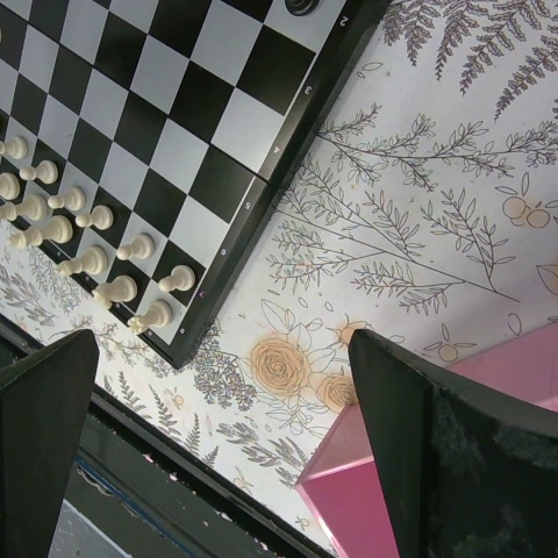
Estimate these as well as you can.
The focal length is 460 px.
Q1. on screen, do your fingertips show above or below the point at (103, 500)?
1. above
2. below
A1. 1

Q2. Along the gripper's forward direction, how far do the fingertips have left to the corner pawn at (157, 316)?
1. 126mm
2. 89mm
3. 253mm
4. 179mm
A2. 2

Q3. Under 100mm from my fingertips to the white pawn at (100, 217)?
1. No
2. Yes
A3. 1

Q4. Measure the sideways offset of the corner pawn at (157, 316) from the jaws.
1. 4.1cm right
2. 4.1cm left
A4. 2

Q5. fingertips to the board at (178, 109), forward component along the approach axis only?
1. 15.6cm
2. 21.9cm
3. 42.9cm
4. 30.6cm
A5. 1

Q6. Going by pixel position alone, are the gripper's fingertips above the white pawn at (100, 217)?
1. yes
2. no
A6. 2

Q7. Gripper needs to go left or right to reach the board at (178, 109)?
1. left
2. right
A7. 1

